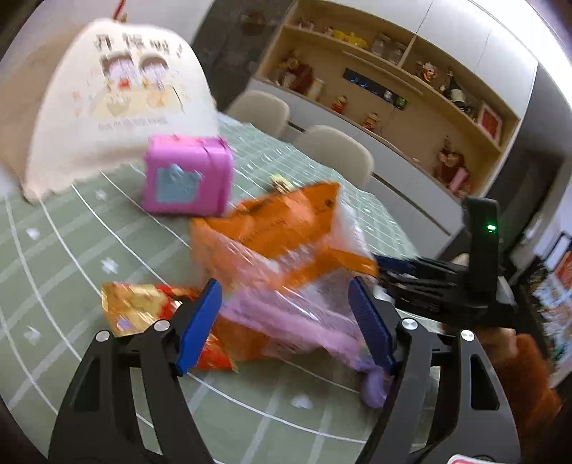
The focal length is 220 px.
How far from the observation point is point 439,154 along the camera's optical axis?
1.166 meters

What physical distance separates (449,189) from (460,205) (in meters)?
0.168

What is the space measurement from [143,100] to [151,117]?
34mm

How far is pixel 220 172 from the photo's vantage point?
20.7cm

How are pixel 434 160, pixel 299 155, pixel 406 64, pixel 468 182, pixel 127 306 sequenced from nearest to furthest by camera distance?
1. pixel 127 306
2. pixel 299 155
3. pixel 406 64
4. pixel 468 182
5. pixel 434 160

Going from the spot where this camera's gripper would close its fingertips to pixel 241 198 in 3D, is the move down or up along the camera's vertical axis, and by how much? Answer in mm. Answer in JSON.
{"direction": "up", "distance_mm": 76}

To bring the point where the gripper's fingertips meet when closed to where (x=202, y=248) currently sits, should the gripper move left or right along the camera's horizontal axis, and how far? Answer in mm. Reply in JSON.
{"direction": "left", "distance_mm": 58}

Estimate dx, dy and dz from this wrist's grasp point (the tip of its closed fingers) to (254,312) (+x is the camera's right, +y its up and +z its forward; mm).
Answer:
(-18, -18, -1)

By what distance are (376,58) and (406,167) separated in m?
0.703

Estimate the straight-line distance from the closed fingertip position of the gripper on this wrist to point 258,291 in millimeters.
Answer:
17

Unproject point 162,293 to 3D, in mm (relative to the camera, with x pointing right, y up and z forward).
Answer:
(-81, -44, 125)

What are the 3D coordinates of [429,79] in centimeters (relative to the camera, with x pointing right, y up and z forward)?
(88.1, 90.0, 87.6)

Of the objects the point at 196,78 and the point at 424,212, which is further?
the point at 424,212

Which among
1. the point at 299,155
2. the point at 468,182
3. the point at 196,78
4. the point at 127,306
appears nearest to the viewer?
the point at 127,306

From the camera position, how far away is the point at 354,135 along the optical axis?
116.1cm

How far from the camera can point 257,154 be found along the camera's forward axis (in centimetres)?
50.5

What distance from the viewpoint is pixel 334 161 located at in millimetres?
977

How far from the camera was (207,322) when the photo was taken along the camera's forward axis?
9.0cm

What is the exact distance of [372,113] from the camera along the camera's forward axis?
127.5 centimetres

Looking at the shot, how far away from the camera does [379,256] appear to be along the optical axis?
9.51 inches

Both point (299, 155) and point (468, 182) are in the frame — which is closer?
point (299, 155)

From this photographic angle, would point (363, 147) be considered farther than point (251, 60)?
No

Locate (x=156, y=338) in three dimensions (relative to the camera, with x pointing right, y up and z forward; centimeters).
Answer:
(-4.7, -4.1, 6.3)

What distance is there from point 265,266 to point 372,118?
4.911 feet

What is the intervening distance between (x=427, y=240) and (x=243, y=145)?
1.226 meters

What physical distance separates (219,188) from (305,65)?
163.2 cm
